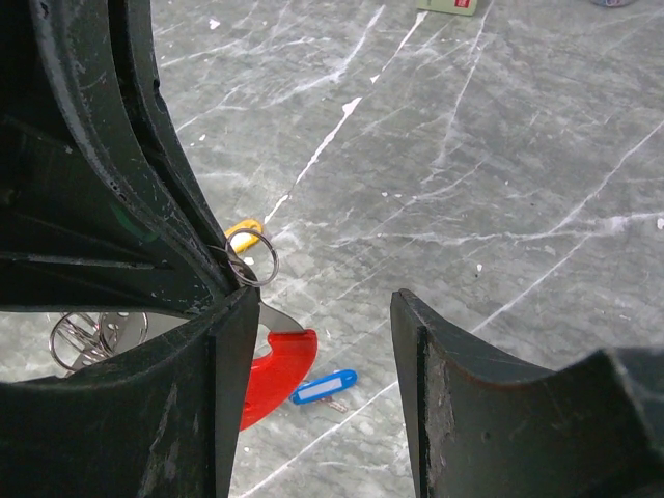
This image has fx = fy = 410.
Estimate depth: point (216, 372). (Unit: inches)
approx. 4.0 in
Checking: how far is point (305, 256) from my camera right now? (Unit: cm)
approx. 32.1 cm
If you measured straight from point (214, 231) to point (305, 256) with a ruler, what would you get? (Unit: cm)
approx. 18.4 cm
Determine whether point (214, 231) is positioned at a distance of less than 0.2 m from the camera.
yes
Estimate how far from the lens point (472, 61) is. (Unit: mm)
approx. 367 mm
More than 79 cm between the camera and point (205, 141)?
no
